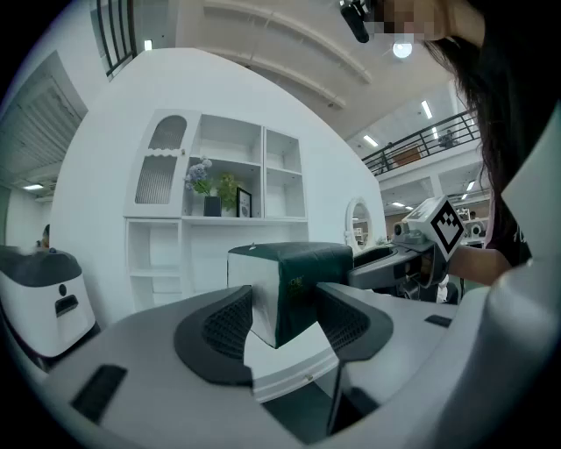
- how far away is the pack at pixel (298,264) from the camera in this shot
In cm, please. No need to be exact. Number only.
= 9
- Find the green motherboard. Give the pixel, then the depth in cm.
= Green motherboard not visible
